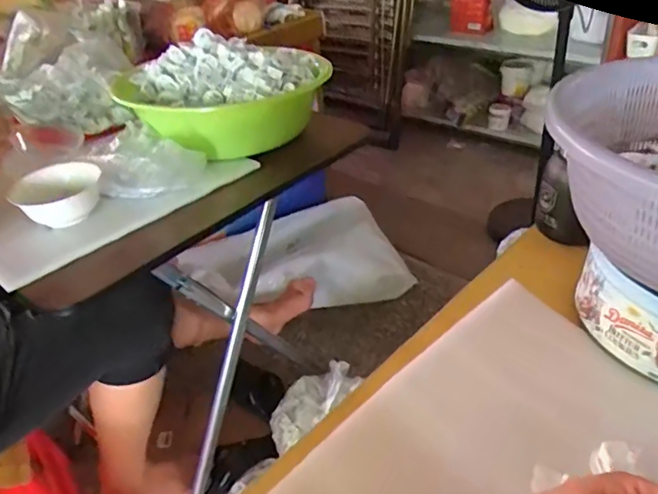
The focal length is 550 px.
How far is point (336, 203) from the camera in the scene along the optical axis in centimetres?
173.3

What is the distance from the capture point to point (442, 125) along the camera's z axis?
91.40 inches

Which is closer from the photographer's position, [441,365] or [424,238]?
[441,365]

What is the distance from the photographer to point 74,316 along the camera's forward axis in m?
0.77

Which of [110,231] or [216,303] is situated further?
[216,303]

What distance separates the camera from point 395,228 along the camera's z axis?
6.863 ft

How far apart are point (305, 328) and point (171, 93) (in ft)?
2.62

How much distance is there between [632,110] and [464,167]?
1596 mm

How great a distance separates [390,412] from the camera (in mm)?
382

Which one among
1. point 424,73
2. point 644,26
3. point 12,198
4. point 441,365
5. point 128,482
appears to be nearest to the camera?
point 441,365

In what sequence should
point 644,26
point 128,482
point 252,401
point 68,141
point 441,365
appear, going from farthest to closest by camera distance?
point 644,26, point 252,401, point 128,482, point 68,141, point 441,365

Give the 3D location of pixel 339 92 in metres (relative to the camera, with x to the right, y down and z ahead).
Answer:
(0.041, -0.614, 2.181)

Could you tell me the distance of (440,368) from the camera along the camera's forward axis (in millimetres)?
394

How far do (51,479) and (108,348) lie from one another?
0.46 metres

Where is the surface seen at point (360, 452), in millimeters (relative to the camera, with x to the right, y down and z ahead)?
(22, 139, 371)

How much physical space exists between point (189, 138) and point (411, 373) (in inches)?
21.21

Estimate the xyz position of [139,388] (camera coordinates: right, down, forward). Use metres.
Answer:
(-0.310, 0.230, 0.895)

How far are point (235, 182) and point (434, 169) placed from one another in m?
1.43

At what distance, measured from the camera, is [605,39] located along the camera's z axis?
1.79 meters

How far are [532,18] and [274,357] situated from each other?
1723 mm

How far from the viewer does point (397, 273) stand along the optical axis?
1.57 metres

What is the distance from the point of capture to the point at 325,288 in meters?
1.49

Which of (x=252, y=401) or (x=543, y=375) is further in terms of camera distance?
(x=252, y=401)
